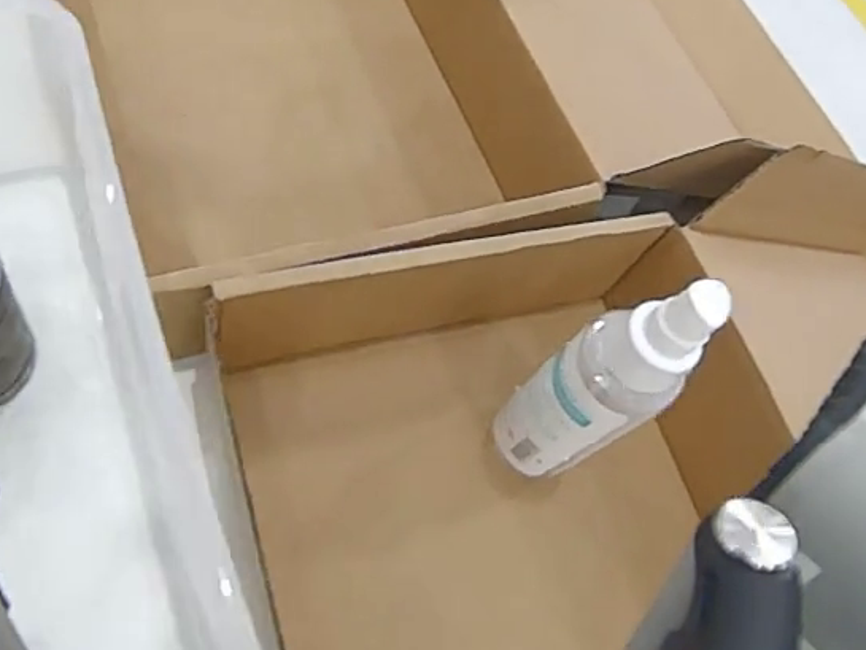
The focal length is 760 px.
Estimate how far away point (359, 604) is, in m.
0.301
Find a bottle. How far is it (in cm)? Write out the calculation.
Position in the image: (625, 367)
Opposite edges: (587, 327), (646, 422)
Span in the image = sqrt((646 - 587)^2 + (422 - 327)^2) = 112 px
Real span ≈ 3.9 cm
Depth = focal length * real span / span in the image = 760 * 3.9 / 112 = 26.5 cm
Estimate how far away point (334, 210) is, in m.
0.384
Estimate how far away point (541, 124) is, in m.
0.370
